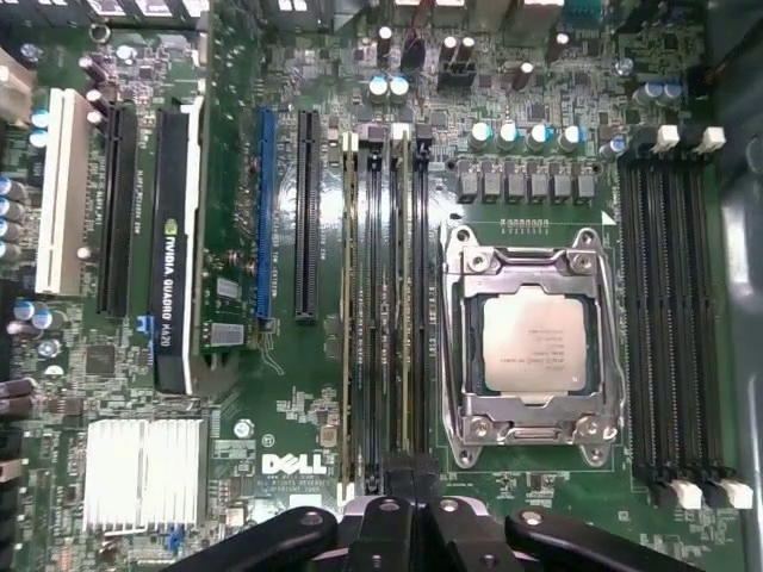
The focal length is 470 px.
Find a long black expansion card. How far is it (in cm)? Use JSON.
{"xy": [174, 237], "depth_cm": 13.5}
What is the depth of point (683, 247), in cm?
20.8
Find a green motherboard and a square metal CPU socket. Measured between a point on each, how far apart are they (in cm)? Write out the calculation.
Green motherboard: at (286, 383), depth: about 19.9 cm
Square metal CPU socket: at (532, 347), depth: about 19.6 cm
Offset across the image: about 10.4 cm
Depth offset = 19.9 - 19.6 = 0.3 cm
Distance = sqrt(offset across the image^2 + depth offset^2) = sqrt(10.4^2 + 0.3^2) = 10.4 cm
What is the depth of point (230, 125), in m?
0.155
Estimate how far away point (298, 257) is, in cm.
20.0
